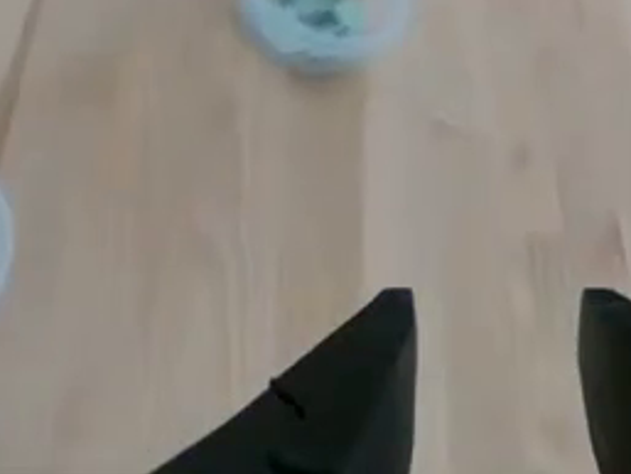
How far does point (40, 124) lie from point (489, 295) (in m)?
0.260

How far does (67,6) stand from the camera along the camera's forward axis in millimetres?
446

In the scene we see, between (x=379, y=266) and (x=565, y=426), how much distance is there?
139 millimetres

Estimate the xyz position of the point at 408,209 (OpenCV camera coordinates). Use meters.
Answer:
(0.056, -0.016, 0.466)

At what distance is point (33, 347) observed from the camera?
14.47 inches

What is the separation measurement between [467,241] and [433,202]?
0.103 feet

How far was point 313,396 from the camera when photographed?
74 mm

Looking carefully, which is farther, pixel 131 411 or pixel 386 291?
pixel 131 411

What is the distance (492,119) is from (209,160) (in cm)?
19.9

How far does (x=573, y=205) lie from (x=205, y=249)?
251 millimetres

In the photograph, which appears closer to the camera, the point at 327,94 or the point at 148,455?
the point at 148,455

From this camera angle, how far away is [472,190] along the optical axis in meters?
0.490

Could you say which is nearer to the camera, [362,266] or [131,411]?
[131,411]

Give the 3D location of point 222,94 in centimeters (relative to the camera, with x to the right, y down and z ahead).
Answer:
(-5.1, -8.1, 45.6)

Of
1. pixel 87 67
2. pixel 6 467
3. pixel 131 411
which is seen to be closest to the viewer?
pixel 6 467

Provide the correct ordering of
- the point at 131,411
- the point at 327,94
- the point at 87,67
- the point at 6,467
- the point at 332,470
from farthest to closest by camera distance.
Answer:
the point at 327,94, the point at 87,67, the point at 131,411, the point at 6,467, the point at 332,470

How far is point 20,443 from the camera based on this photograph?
0.351 meters

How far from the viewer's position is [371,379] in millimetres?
77

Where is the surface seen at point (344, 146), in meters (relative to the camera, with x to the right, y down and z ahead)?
(0.019, -0.054, 0.471)

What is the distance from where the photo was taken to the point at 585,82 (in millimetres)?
571

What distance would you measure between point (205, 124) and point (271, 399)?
1.250 ft

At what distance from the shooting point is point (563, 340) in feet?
1.529

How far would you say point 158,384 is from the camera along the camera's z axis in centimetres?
37.8
